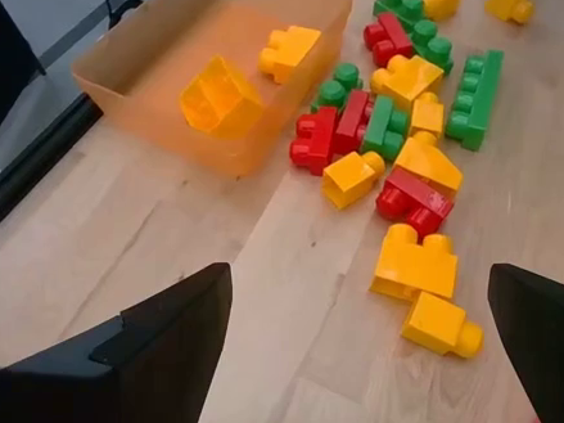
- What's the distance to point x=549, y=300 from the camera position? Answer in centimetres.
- I'd say 7.7 centimetres.
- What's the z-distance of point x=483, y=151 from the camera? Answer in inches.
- Close to 16.1 inches.
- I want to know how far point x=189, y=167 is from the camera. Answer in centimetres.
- That's 41.0 centimetres.
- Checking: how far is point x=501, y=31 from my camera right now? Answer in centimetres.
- It's about 50.0 centimetres away.
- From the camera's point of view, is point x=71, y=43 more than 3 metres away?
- No
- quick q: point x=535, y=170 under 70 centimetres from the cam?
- Yes
